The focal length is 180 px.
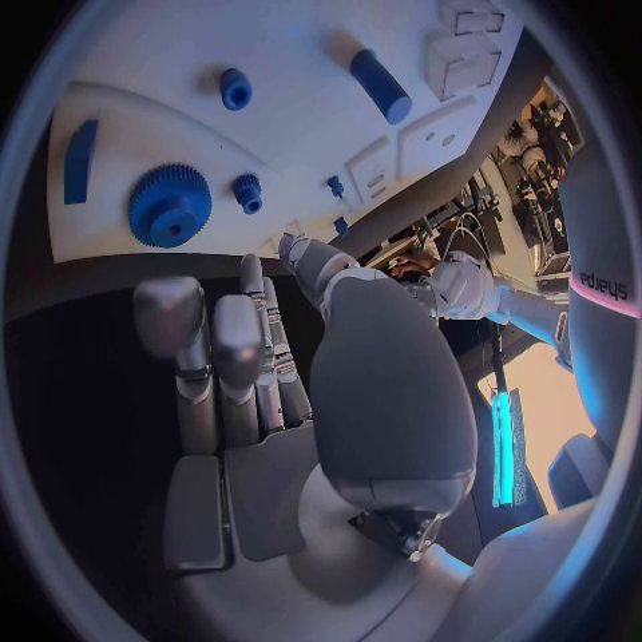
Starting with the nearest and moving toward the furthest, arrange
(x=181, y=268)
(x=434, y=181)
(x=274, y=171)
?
1. (x=274, y=171)
2. (x=181, y=268)
3. (x=434, y=181)

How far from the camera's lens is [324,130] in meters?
0.112

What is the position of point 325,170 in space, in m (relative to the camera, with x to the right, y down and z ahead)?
(0.010, -0.125, 0.163)

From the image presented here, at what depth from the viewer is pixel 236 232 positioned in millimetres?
179

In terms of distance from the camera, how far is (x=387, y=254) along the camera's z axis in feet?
5.152

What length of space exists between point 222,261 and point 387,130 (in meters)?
0.233

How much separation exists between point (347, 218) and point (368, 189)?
80mm

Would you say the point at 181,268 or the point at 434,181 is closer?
the point at 181,268

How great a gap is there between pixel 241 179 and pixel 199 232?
0.198ft

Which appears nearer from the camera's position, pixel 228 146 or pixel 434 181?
pixel 228 146

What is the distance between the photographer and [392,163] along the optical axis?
0.183 metres

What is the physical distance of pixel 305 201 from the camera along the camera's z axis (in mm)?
199

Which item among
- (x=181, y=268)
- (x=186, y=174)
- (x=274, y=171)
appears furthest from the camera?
(x=181, y=268)

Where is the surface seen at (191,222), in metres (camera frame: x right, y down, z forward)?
(-0.087, -0.055, 0.101)

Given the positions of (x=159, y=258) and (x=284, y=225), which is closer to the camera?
(x=159, y=258)

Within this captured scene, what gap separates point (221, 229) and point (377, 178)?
0.654 ft

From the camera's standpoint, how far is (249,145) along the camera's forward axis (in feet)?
0.287

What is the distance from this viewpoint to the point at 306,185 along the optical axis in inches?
6.78

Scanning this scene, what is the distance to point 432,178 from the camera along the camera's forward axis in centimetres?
28.8

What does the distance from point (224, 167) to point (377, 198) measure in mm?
248

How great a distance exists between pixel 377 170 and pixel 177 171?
0.208m

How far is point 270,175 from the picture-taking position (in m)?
0.135

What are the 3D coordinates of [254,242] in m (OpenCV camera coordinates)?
(-0.080, -0.082, 0.221)
